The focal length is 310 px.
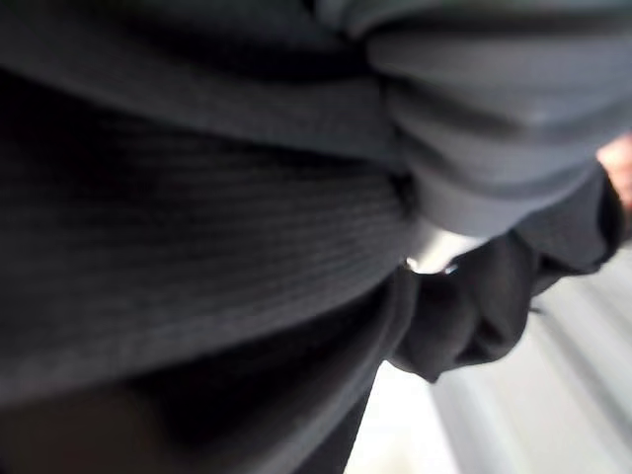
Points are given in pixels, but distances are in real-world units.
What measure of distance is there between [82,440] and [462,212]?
0.09 metres

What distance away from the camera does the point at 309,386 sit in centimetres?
6.6

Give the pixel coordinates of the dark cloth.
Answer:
[247,247]

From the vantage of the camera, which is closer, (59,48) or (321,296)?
(59,48)

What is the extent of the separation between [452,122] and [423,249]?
4.2 cm

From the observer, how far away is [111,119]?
56 mm

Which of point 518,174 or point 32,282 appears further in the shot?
point 518,174

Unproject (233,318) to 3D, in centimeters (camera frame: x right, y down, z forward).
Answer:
(-1.8, 1.3, 6.2)

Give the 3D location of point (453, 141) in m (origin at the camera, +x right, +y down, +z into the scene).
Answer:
(0.027, -0.023, 0.063)

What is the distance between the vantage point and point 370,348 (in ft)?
0.26

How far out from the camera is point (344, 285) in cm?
7.2

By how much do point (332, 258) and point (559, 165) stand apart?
5.1 cm

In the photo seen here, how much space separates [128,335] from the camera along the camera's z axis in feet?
0.17

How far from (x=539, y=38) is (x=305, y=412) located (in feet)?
0.25

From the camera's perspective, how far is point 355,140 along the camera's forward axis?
69mm

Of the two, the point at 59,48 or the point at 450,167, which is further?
the point at 450,167

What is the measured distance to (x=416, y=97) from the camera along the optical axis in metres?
0.06

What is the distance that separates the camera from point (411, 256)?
0.10 meters
